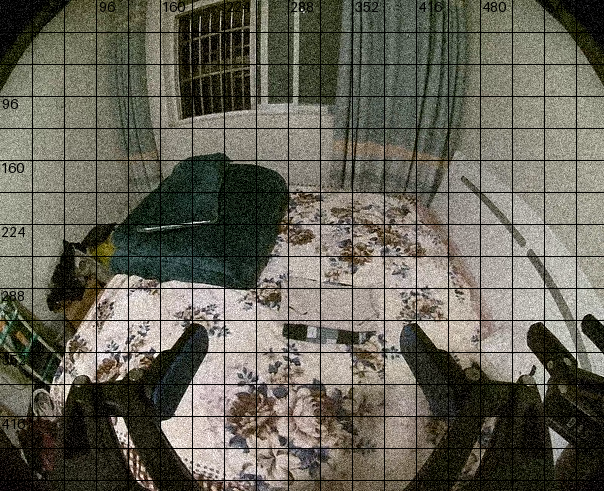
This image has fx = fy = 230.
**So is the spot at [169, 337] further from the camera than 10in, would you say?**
yep

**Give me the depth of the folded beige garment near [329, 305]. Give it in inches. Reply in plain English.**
It's roughly 28.4in from the lens.

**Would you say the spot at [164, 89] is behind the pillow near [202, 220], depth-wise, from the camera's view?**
yep

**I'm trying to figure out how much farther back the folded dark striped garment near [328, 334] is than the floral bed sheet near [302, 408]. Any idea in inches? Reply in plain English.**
That's about 6.0in.

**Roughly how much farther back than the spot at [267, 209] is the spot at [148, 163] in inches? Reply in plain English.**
21.0in behind.

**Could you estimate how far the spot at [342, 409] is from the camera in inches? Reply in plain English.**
Maybe 21.4in.

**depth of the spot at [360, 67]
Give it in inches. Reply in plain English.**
It's 40.7in away.

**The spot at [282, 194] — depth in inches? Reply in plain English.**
I'd say 47.2in.

